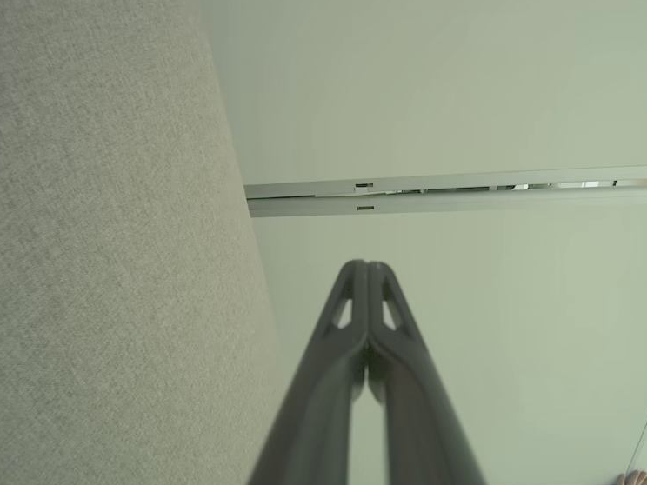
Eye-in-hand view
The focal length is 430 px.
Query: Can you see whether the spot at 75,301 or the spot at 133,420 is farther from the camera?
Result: The spot at 133,420
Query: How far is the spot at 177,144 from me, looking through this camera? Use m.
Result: Approx. 0.310 metres
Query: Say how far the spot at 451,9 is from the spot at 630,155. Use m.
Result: Approx. 0.429 metres
